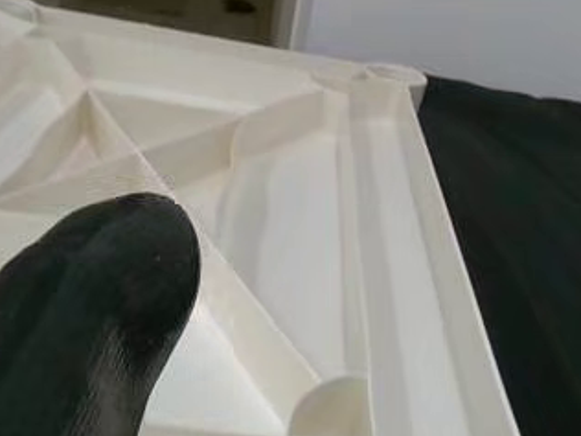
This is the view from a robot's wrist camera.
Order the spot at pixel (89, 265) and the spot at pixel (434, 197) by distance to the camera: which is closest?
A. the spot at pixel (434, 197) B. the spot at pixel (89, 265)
B
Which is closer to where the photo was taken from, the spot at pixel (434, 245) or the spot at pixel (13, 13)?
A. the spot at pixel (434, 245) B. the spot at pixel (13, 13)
A
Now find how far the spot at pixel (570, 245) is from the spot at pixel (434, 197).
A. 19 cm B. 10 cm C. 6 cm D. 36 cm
B
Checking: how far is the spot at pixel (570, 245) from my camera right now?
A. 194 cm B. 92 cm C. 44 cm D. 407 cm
C
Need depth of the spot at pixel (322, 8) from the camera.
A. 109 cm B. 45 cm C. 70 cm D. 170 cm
C
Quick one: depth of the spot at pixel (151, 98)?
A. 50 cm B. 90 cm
A
